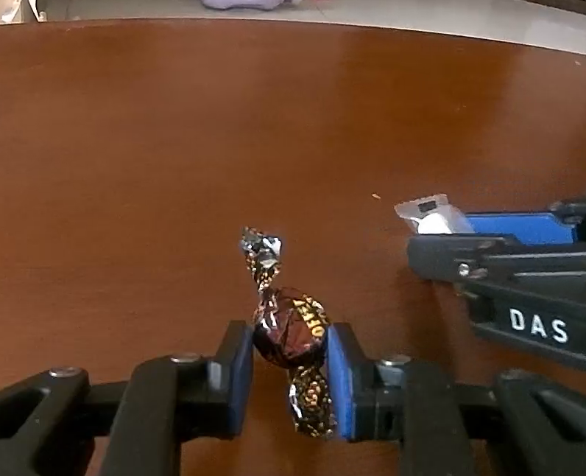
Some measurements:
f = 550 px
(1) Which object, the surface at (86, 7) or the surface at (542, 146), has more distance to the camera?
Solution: surface at (86, 7)
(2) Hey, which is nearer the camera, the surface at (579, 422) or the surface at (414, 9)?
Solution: surface at (579, 422)
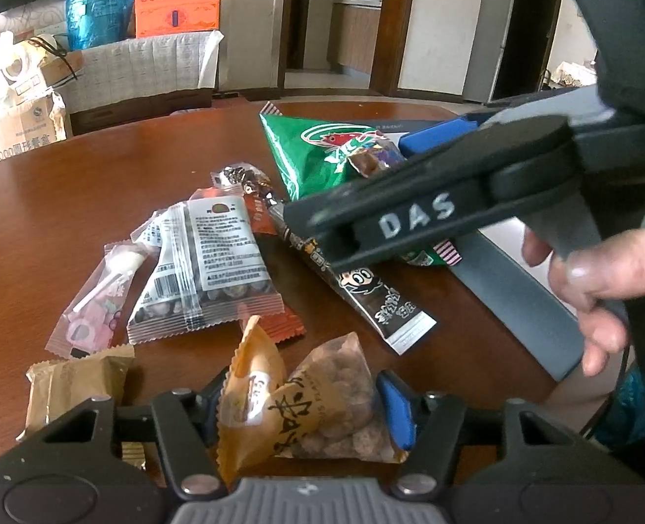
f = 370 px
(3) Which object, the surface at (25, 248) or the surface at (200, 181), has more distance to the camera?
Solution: surface at (200, 181)
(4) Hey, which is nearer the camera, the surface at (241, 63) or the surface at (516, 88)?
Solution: surface at (241, 63)
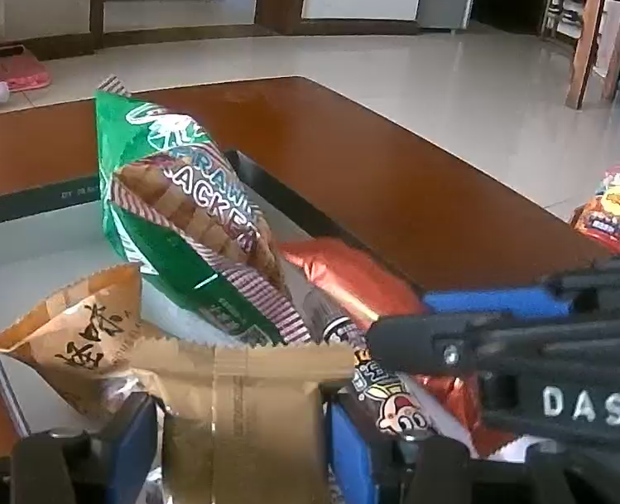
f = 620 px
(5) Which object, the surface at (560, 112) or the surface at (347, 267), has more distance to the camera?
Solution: surface at (560, 112)
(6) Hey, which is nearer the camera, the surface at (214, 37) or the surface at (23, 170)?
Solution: surface at (23, 170)
